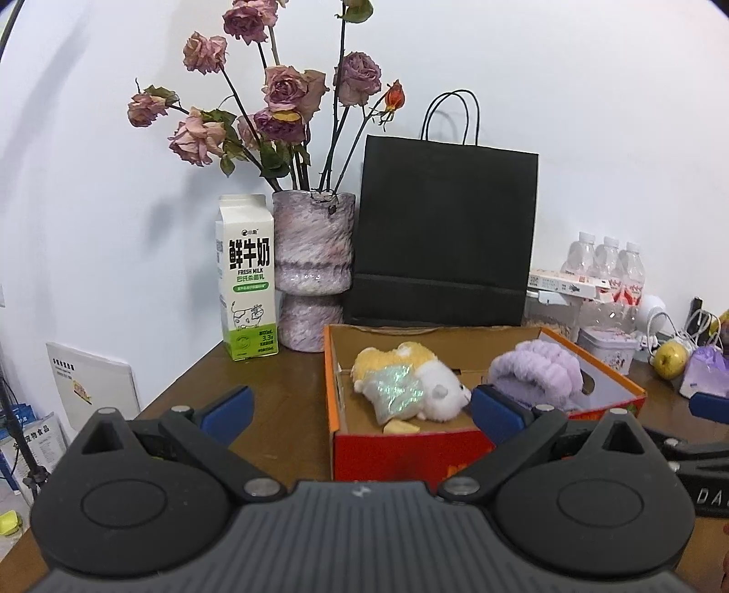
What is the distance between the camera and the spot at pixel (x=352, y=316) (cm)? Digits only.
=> 48.9
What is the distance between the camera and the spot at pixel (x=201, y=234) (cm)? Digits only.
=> 59.4
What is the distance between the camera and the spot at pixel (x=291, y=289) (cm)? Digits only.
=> 46.8
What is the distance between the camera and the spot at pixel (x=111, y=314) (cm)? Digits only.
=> 66.2
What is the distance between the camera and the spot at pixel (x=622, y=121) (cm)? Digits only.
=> 45.7
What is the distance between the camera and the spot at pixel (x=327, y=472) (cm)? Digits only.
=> 26.7
